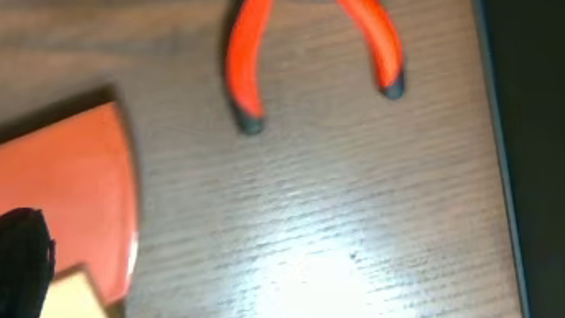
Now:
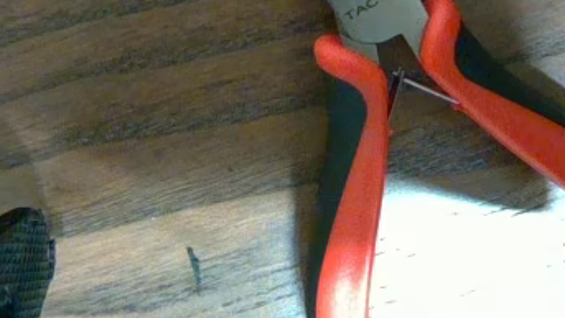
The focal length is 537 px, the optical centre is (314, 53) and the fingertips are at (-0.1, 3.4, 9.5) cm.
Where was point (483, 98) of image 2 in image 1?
out of view
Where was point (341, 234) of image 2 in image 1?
[244, 18]
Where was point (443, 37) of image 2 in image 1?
out of view
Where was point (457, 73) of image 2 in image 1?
out of view
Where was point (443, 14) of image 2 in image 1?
out of view
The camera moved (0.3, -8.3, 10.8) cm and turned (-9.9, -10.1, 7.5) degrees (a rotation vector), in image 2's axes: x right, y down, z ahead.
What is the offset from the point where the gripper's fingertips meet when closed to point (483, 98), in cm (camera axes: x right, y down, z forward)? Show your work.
Match in image 1: out of view, so can't triangulate
Depth ≈ 9.2 cm
Right of the camera = (x − centre x) × depth / focal length = (483 − 314) × 9.2 / 537 = 2.9 cm
Down from the camera = (y − centre y) × depth / focal length = (98 − 53) × 9.2 / 537 = 0.8 cm
Offset = (right, down, depth) − fingertips = (2.9, 0.8, 9.2) − (-0.1, 3.4, 9.5) = (3.0, -2.6, -0.3) cm
Is that point where the fingertips would close? no
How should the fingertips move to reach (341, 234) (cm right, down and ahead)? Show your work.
Match in image 1: (244, 18)
Lens distortion: small
With the camera's turn undone = (244, 18) rotated by (9.9, 10.1, -7.5) degrees = (328, -73)
Parallax in y = -73 − 234 = -307 px
Pixels from centre = -73 − 53 = -126 px
Depth = (focal length × move down − pixels from centre × move ahead) / parallax = (537 × (-8.3) − (-126) × 10.8) / (-307) = (-4457.1 − (-1360.8)) / (-307) = -3096.3 / (-307) = 10.1 cm
Right of the camera = (x − centre x) × depth / focal length = (341 − 314) × 10.1 / 537 = 0.5 cm
Down from the camera = (y − centre y) × depth / focal length = (234 − 53) × 10.1 / 537 = 3.4 cm
Offset = (right, down, depth) − fingertips = (0.5, 3.4, 10.1) − (-0.1, 3.4, 9.5) = (0.6, 0.0, 0.6) cm
Is that point where the fingertips would close? yes
